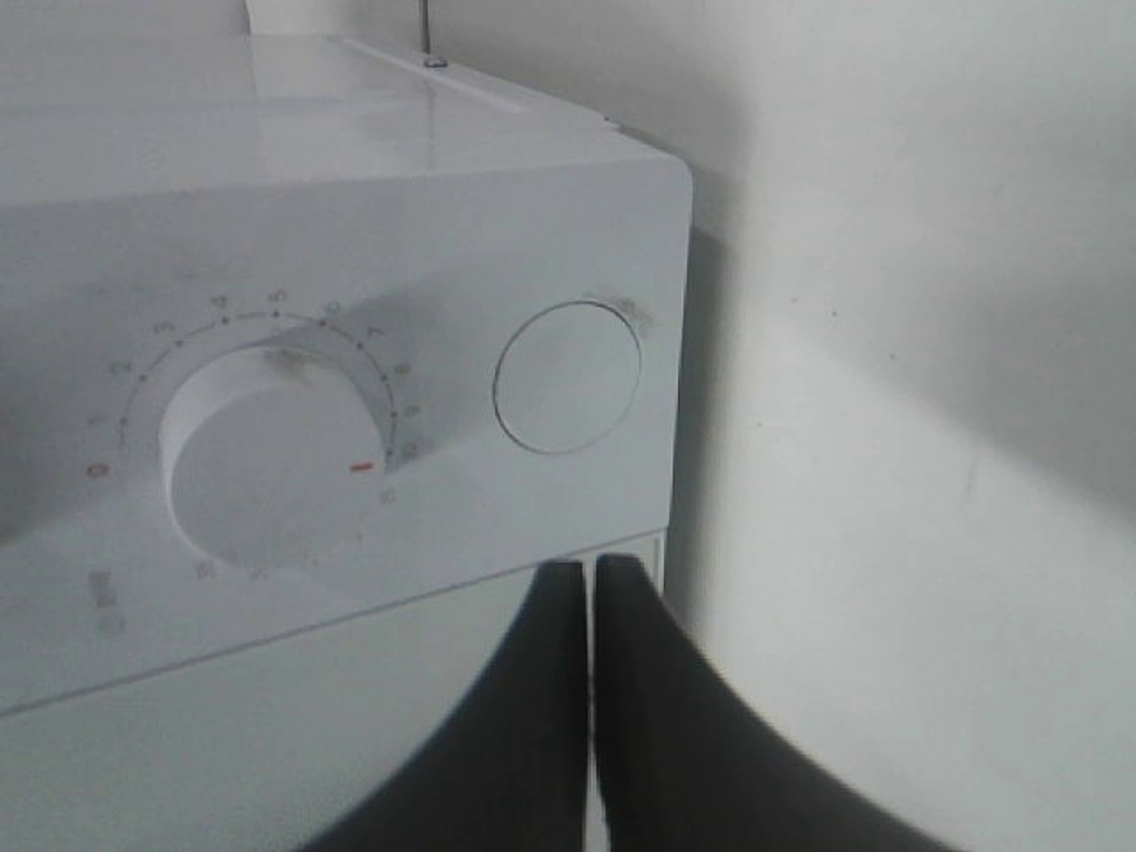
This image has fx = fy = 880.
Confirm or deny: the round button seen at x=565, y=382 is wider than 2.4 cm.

yes

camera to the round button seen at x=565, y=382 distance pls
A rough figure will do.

19 cm

